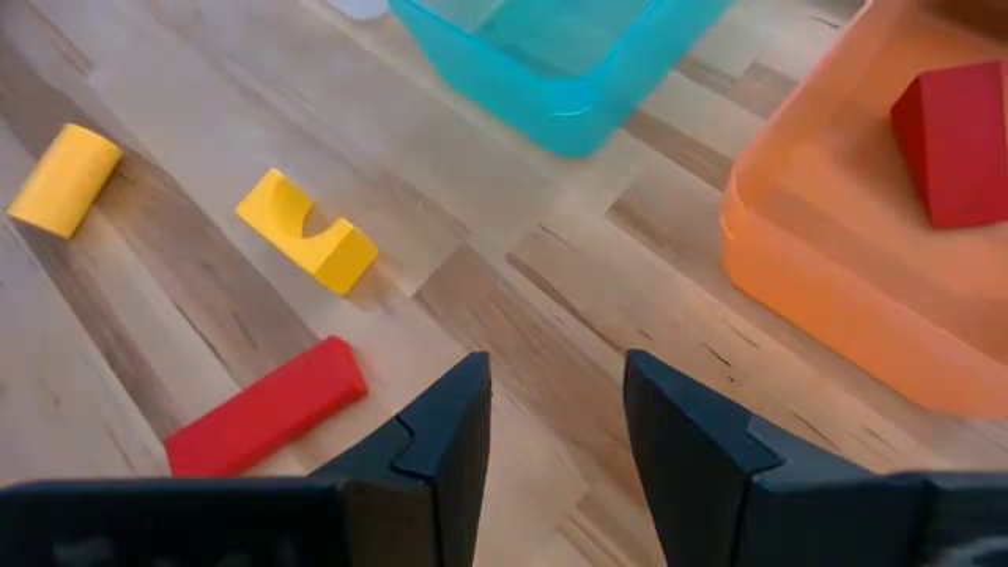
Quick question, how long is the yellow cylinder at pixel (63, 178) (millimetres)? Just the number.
61
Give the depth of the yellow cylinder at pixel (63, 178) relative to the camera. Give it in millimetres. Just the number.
284
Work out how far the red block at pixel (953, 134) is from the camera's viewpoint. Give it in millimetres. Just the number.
211
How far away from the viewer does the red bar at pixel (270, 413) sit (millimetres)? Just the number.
226
